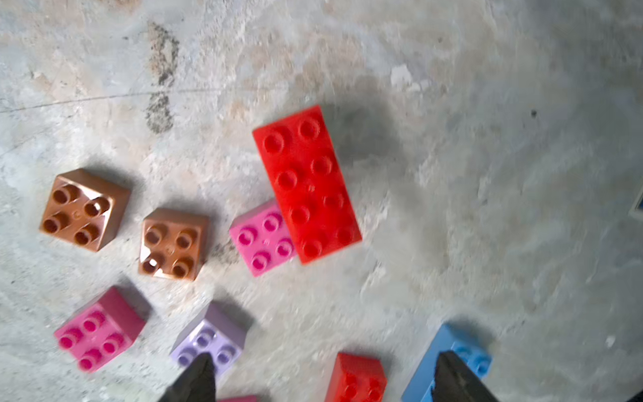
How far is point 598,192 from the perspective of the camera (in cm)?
23.0

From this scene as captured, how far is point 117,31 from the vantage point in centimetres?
17.7

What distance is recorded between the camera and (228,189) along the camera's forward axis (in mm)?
205

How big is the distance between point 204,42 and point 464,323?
0.24m

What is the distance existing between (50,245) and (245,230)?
0.12m

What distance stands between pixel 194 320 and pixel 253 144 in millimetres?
111

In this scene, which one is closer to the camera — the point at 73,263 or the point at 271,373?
the point at 73,263

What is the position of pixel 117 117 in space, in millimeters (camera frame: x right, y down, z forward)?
(-115, -45, 188)

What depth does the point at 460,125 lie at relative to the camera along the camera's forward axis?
0.21m

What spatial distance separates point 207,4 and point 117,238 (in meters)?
0.14

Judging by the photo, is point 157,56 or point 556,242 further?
point 556,242

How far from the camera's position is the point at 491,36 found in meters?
0.20

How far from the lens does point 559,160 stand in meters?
0.22

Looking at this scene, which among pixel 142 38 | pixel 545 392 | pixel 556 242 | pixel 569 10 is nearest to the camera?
pixel 142 38

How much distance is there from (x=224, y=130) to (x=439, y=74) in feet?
0.43

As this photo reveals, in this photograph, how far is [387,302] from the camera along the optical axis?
236mm

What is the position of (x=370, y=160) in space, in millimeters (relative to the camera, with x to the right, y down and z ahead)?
(31, -24, 209)

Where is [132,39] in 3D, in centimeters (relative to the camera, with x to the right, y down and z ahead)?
(-10.3, -8.2, 17.8)

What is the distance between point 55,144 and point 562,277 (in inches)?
13.18

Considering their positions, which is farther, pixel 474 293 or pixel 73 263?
pixel 474 293

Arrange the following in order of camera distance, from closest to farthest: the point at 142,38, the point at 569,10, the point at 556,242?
the point at 142,38
the point at 569,10
the point at 556,242

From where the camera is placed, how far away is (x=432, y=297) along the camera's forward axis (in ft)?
0.78

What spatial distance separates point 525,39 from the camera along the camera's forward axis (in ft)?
0.66
